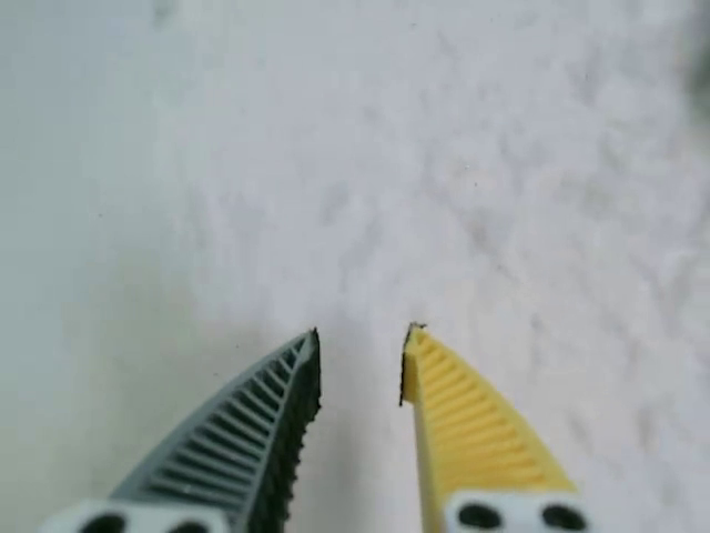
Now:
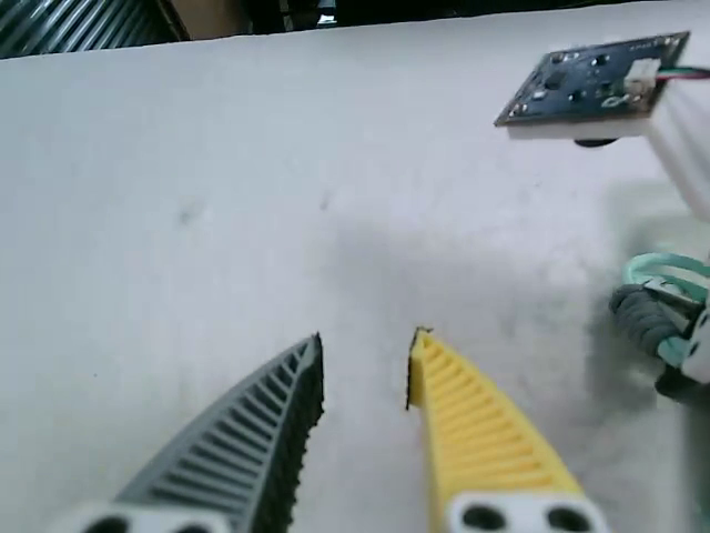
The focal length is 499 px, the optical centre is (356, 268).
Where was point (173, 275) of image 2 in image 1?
[160, 88]
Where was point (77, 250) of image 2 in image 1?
[48, 77]
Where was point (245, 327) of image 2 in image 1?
[253, 135]
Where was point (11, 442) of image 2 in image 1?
[30, 292]
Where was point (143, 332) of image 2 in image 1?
[140, 158]
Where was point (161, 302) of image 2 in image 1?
[152, 121]
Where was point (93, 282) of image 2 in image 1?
[74, 110]
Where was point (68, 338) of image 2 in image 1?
[61, 176]
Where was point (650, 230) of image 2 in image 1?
out of view
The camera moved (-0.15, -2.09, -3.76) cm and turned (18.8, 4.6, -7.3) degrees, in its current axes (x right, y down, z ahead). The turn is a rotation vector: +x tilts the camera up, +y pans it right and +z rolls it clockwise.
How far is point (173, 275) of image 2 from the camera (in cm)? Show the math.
Match in image 1: (160, 88)
Lens distortion: small
Corrected for the turn = (160, 88) rotated by (-18.8, -4.6, 7.3) degrees = (141, 231)
Parallax in y = 231 - 275 = -44 px
Pixels from centre = 231 - 268 = -37 px
Depth = (focal length * move down - pixels from centre * move ahead) / parallax = (499 * (-2.09) - (-37) * (-3.76)) / (-44) = (-1042.91 - 139.12) / (-44) = -1182.03 / (-44) = 26.9 cm
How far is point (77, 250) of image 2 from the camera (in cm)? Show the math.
Match in image 1: (48, 77)
Lens distortion: small
Corrected for the turn = (48, 77) rotated by (-18.8, -4.6, 7.3) degrees = (34, 206)
Parallax in y = 206 - 250 = -44 px
Pixels from centre = 206 - 268 = -62 px
Depth = (focal length * move down - pixels from centre * move ahead) / parallax = (499 * (-2.09) - (-62) * (-3.76)) / (-44) = (-1042.91 - 233.12) / (-44) = -1276.03 / (-44) = 29.0 cm
